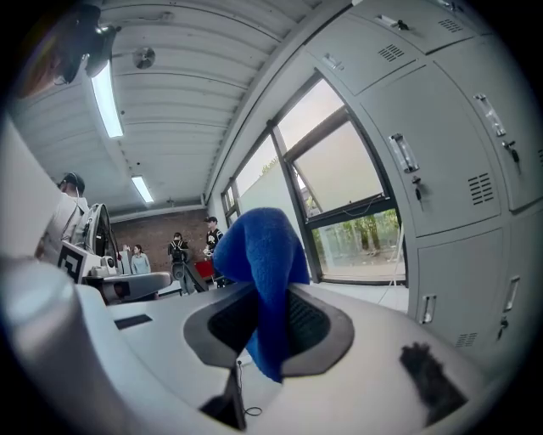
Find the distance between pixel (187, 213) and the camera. 381 cm, roughly.
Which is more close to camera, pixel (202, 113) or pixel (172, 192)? It looks like pixel (202, 113) is nearer.
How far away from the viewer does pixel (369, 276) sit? About 97 cm.
